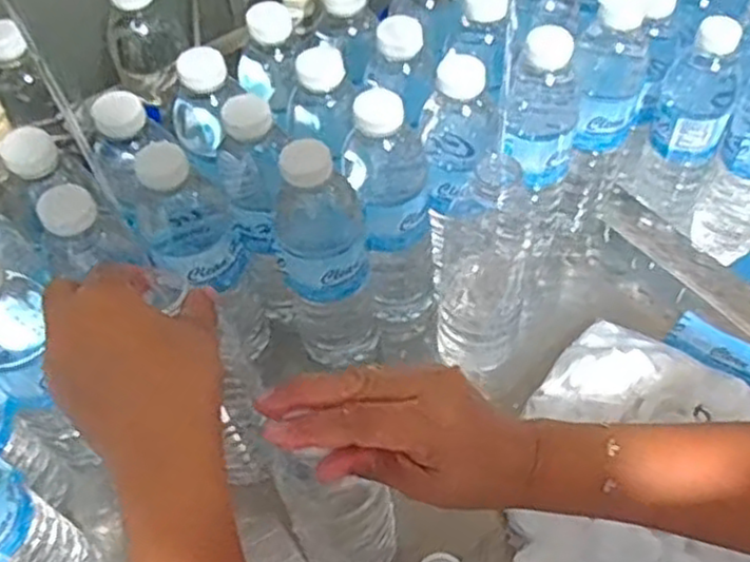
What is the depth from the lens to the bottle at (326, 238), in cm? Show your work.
Opposite edges: (308, 137), (337, 368)
Real size parallel to the image plane ≈ 16.5 cm
Size in the image = sqrt((337 - 308)^2 + (368 - 137)^2) = 233 px
Focal length ≈ 750 px
Depth = focal length * real size / size in the image = 750 * 16.5 / 233 = 53.1 cm
